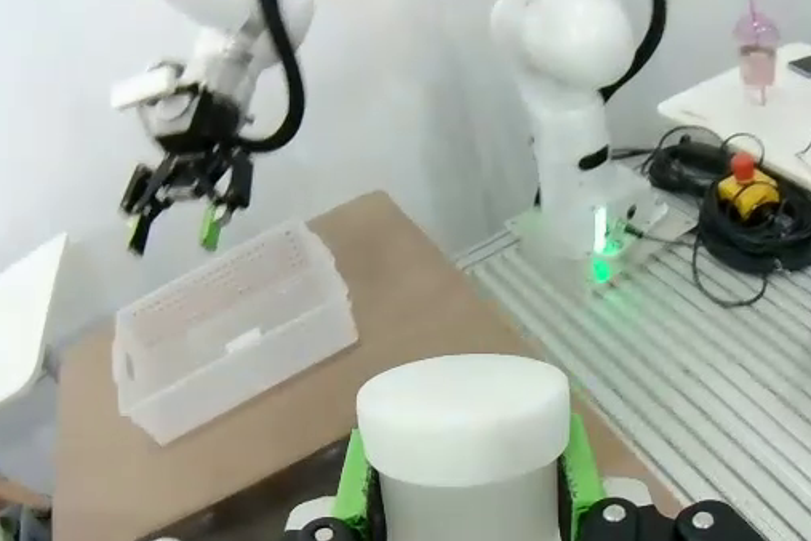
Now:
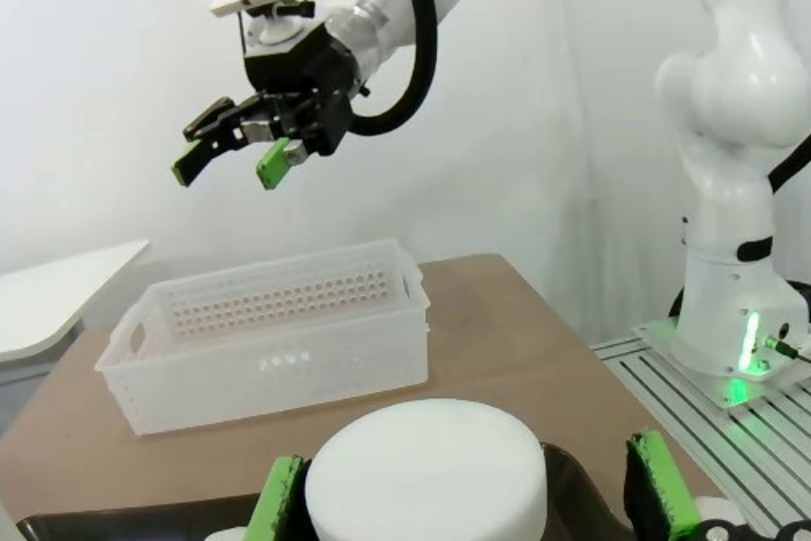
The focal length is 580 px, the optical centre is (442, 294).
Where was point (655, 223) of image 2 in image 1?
[515, 88]
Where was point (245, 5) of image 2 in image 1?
[143, 102]
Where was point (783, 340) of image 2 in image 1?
[631, 221]
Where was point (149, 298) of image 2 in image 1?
[118, 326]
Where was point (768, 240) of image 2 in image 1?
[605, 148]
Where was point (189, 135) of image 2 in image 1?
[127, 209]
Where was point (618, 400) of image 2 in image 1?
[497, 329]
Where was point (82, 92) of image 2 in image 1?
out of view
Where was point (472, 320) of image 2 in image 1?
[376, 272]
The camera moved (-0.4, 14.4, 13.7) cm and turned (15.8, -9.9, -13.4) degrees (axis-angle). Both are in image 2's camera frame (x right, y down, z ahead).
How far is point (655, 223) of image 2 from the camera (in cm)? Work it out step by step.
Match in image 1: (515, 88)
Lens distortion: too large to triangulate
Estimated depth ≈ 152.4 cm
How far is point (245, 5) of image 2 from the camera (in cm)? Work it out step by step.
Match in image 1: (143, 102)
Lens distortion: too large to triangulate
Estimated depth ≈ 41.4 cm
